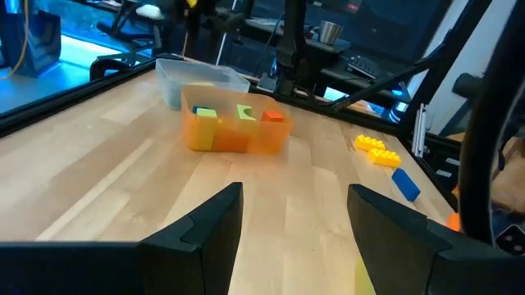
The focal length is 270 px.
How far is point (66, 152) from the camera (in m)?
0.35
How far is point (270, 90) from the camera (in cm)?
75.9
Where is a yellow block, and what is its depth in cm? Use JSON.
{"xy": [362, 282], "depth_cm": 29.6}
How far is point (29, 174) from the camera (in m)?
0.30
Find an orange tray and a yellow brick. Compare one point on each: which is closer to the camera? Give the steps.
Orange tray: pixel (238, 122), depth ≈ 43.3 cm
Yellow brick: pixel (385, 158), depth ≈ 57.5 cm
Comparison: 43.3 < 57.5
Answer: orange tray
